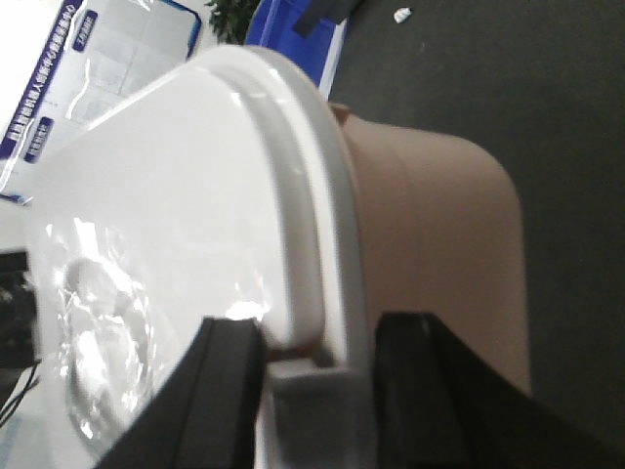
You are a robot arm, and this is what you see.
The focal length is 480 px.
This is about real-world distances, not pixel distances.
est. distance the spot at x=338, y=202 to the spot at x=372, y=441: 48 millimetres
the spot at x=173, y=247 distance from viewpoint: 131 millimetres
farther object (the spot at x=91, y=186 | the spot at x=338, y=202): the spot at x=91, y=186
